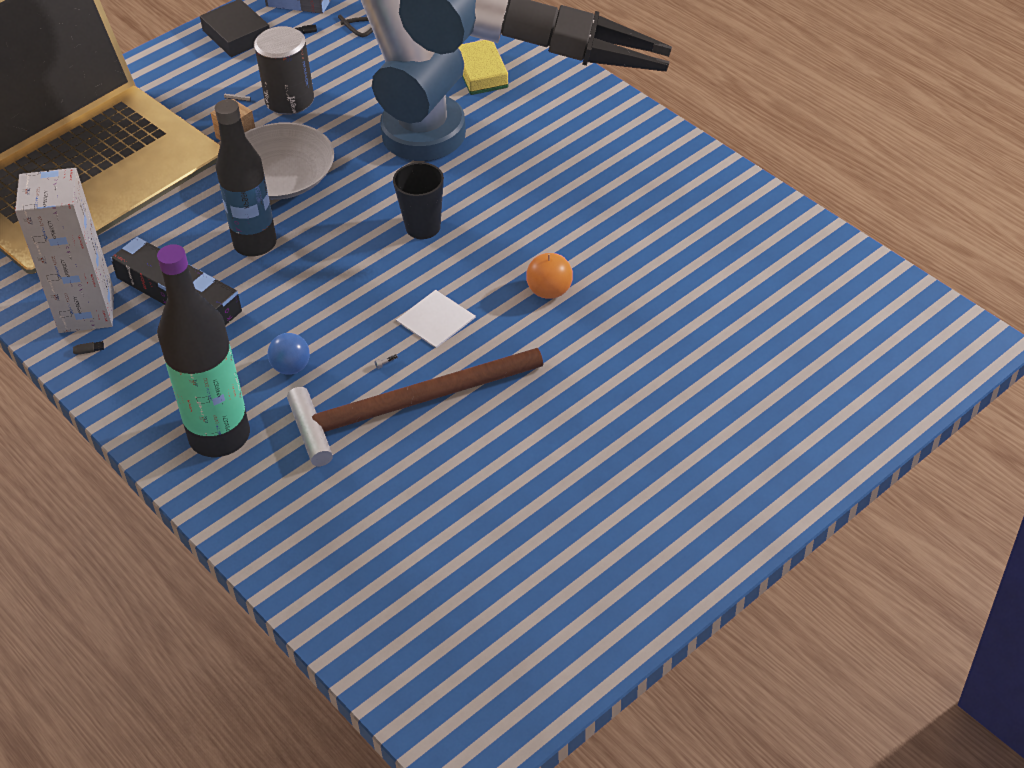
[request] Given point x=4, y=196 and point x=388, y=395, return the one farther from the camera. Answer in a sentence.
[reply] From the camera's viewpoint, the farther of point x=4, y=196 and point x=388, y=395 is point x=4, y=196.
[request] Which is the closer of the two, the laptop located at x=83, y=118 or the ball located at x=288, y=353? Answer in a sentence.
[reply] Out of the laptop located at x=83, y=118 and the ball located at x=288, y=353, closest to the camera is the ball.
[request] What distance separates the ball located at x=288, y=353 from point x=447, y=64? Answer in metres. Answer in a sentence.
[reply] The ball located at x=288, y=353 and point x=447, y=64 sit about 0.51 metres from each other.
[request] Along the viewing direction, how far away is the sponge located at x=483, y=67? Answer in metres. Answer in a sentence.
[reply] In this image, the depth of the sponge located at x=483, y=67 is roughly 2.34 metres.
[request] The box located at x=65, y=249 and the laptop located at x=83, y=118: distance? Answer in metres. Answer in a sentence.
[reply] The real-world distance between the box located at x=65, y=249 and the laptop located at x=83, y=118 is approximately 0.45 metres.
